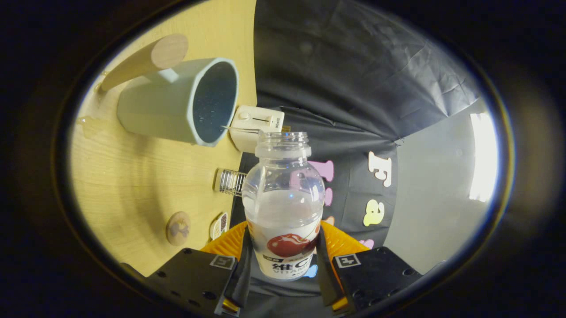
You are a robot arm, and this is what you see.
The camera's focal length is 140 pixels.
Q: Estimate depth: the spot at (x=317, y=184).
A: Roughly 9.9cm
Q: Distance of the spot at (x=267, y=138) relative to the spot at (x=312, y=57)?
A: Roughly 80.2cm
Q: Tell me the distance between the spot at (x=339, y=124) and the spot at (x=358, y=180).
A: Roughly 52.5cm
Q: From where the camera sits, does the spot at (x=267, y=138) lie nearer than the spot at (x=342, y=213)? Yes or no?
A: Yes
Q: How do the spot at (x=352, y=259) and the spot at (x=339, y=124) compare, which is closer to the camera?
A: The spot at (x=352, y=259)
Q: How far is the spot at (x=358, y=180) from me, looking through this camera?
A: Roughly 95.9cm
